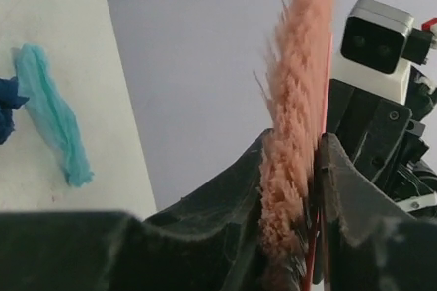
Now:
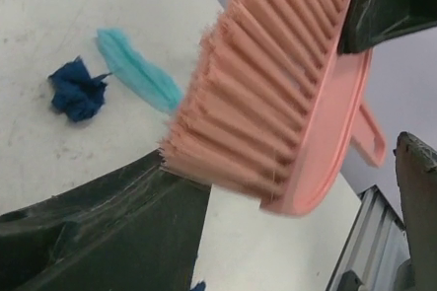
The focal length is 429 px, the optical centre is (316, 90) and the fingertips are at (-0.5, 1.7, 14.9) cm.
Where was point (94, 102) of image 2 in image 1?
[7, 127]
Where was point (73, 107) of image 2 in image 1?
out of view
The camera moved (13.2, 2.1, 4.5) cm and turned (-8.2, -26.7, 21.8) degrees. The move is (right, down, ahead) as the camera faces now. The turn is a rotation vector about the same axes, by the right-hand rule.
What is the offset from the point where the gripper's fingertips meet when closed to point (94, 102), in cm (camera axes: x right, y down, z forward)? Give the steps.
Match in image 1: (7, 127)
Lens distortion: small
Corrected for the turn = (7, 127) rotated by (8.2, 26.7, -21.8) degrees = (263, 123)
Disparity in x = 263 - 94 = 169 px
Pixels from centre = 263 - 316 = -53 px
Depth = (focal length · move right - pixels from centre · move ahead) / disparity = (429 · 13.2 - (-53) · 4.5) / 169 = (5662.8 - (-238.5)) / 169 = 5901.3 / 169 = 34.9 cm
Right of the camera ≈ -18.3 cm
Down from the camera ≈ 1.0 cm
Offset = (right, down, depth) - fingertips = (-18.3, 1.0, 34.9) - (-0.5, 1.7, 14.9) = (-17.8, -0.7, 20.0) cm
Between the fingers? no
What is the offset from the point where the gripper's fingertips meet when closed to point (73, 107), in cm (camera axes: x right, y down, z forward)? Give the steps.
Match in image 1: out of view, so can't triangulate
Depth ≈ 33.5 cm
Right of the camera ≈ -19.2 cm
Down from the camera ≈ 1.3 cm
Offset = (right, down, depth) - fingertips = (-19.2, 1.3, 33.5) - (-0.5, 1.7, 14.9) = (-18.7, -0.4, 18.6) cm
Between the fingers? no
